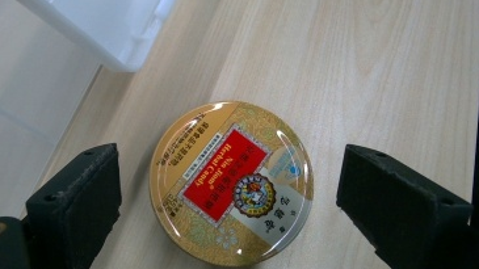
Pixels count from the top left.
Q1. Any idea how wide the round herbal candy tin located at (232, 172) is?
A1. Close to 6.9 centimetres.

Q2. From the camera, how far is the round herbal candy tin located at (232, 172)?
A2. That's 12.1 centimetres.

